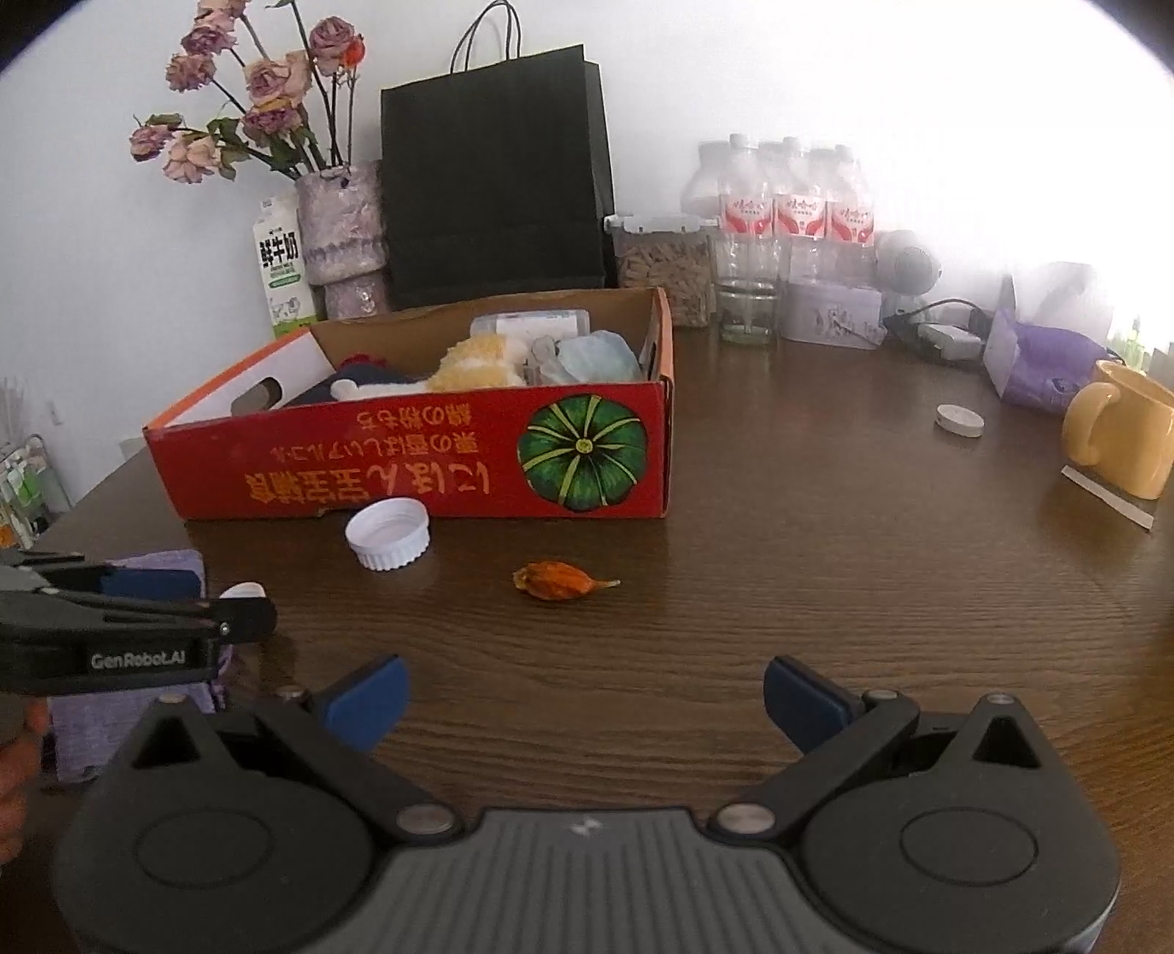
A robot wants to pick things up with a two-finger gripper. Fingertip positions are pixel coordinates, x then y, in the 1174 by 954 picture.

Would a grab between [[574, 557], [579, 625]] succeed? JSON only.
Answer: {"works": true}

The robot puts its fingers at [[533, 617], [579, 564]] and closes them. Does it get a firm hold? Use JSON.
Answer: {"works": true}

